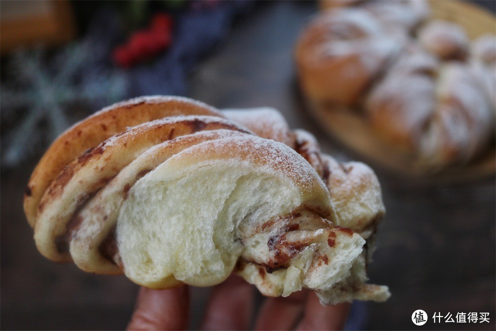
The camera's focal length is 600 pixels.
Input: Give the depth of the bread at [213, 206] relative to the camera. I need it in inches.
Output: I'd estimate 7.8 inches.
